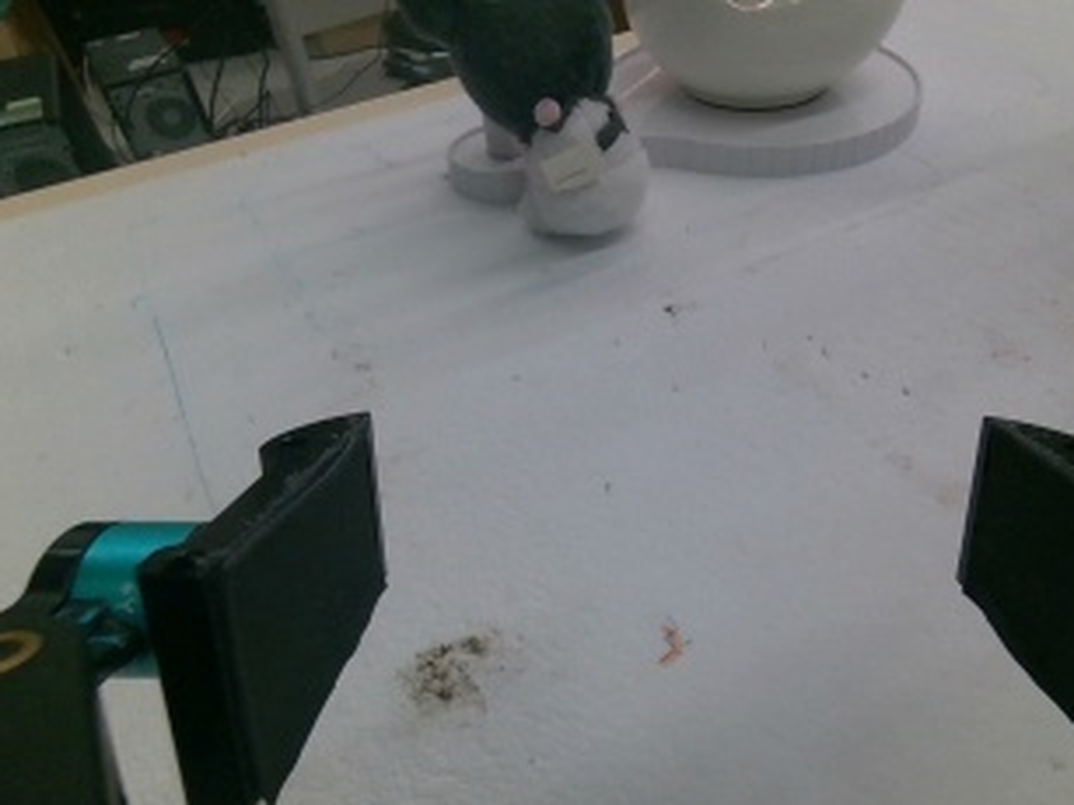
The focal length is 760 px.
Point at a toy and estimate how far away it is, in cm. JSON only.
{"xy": [530, 43], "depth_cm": 27.4}
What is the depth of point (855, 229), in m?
0.32
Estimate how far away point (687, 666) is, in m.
0.18
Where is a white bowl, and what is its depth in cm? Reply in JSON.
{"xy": [753, 54], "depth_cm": 33.6}
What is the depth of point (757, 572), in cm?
20.4
